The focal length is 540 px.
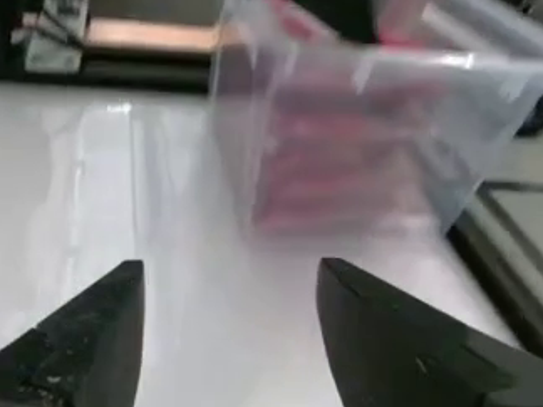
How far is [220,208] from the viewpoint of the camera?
387mm

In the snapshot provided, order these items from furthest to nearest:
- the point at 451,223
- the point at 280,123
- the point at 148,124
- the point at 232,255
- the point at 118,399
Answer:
the point at 148,124, the point at 451,223, the point at 232,255, the point at 280,123, the point at 118,399

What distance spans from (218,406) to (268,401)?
0.03 metres

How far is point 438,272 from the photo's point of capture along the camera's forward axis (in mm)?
387

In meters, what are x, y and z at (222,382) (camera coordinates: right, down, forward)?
(-0.026, 0.091, 0.278)

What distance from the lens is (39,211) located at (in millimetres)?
340

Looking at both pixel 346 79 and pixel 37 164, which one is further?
pixel 37 164

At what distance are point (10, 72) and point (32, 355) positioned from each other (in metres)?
0.46

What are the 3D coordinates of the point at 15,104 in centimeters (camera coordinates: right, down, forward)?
(-21.9, -8.5, 43.3)

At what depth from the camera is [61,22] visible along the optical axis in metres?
0.51

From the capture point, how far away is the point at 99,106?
46.0 centimetres

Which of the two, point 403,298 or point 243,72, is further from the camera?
point 243,72

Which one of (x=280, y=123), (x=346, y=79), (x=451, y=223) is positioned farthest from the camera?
(x=451, y=223)

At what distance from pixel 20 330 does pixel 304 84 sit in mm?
199

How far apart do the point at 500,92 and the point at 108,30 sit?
415mm

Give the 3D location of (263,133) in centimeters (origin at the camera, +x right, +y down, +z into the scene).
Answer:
(-0.6, -4.1, 31.9)

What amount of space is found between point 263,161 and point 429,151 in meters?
0.10

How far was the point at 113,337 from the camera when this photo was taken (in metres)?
0.07

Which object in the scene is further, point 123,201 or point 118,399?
point 123,201

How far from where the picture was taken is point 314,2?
0.28 meters

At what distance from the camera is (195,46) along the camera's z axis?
0.57m

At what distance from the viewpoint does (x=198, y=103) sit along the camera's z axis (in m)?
0.50

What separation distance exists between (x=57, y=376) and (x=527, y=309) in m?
0.35
